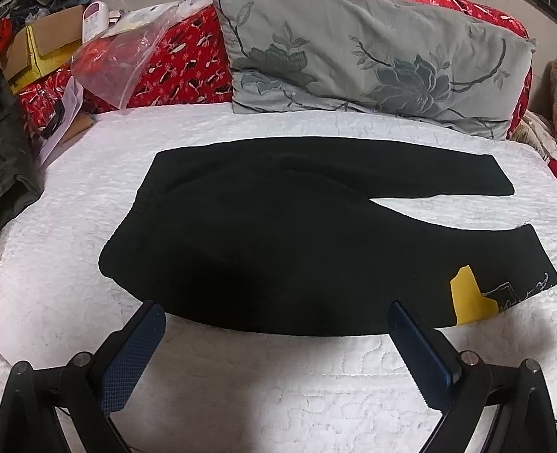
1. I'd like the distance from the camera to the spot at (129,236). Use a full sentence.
Measured from the camera, the spot at (129,236) is 24.5 cm away.
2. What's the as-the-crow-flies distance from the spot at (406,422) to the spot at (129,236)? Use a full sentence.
As the crow flies, the spot at (406,422) to the spot at (129,236) is 31.4 cm.
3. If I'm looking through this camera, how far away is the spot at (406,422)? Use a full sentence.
Relative to the camera, the spot at (406,422) sits at a depth of 15.2 cm.
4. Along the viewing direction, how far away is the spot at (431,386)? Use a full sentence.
The camera is separated from the spot at (431,386) by 6.1 cm.
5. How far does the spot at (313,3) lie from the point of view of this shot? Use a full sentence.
The camera is separated from the spot at (313,3) by 32.1 cm.
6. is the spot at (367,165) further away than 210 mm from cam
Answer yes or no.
yes
